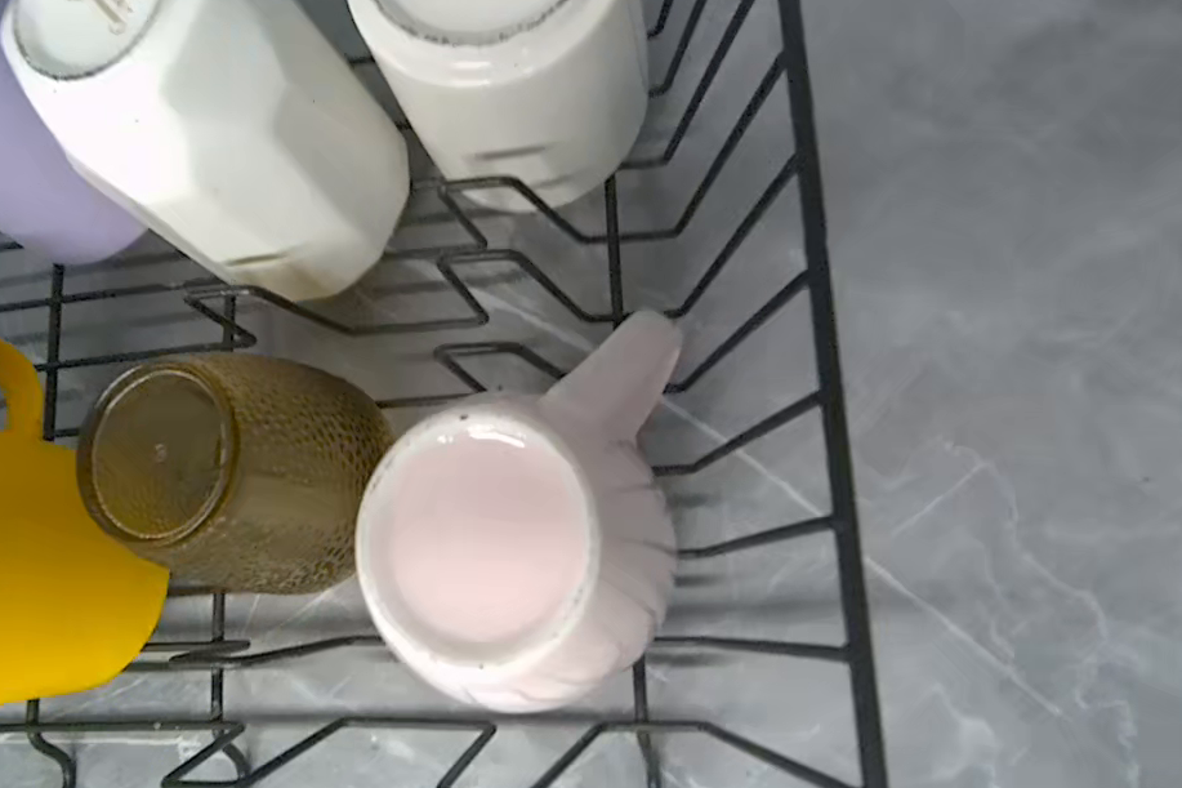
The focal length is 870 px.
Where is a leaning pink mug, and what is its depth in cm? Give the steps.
Location: (500, 560)
Opposite edges: (486, 395), (624, 671)
Size in the image = √((624 − 486)² + (671 − 395)²) = 309 px
True size ≈ 6.5 cm
Distance from the camera = focal length × true size / size in the image = 870 × 6.5 / 309 = 18.3 cm
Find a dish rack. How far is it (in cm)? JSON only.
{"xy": [868, 751], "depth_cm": 17.2}
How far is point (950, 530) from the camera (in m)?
0.281
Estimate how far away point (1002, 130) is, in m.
0.300
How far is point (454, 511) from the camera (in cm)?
18.3
